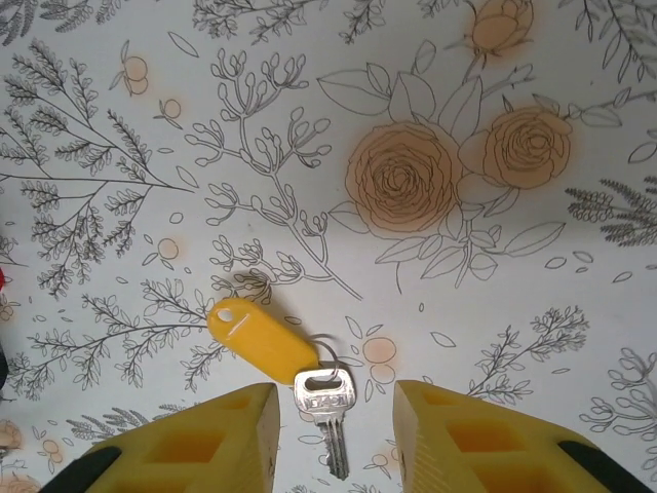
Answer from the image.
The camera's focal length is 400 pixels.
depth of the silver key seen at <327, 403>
16.2 centimeters, roughly.
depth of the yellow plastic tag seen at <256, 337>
15.4 centimeters, roughly.
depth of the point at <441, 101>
13.2 centimeters, roughly.
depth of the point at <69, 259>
17.4 centimeters, roughly.
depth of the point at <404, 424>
8.2 centimeters, roughly.
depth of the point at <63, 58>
15.4 centimeters, roughly.
